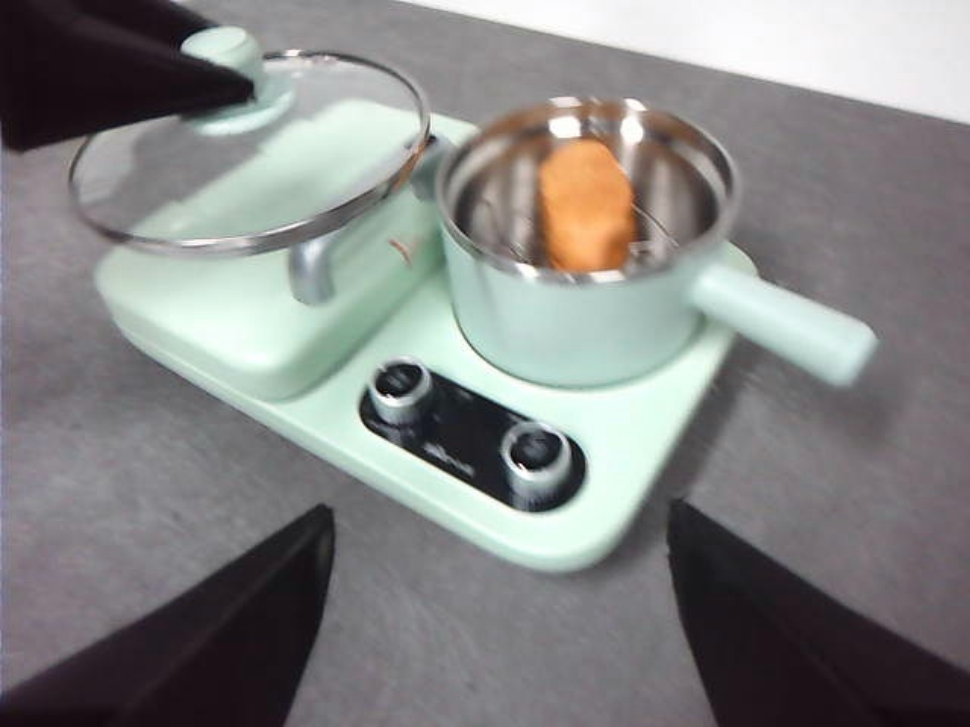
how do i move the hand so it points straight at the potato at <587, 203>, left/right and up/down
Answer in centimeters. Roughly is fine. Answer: Just 5 centimetres right and 2 centimetres up.
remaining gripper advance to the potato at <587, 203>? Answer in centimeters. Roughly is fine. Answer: I'd say 26 centimetres.
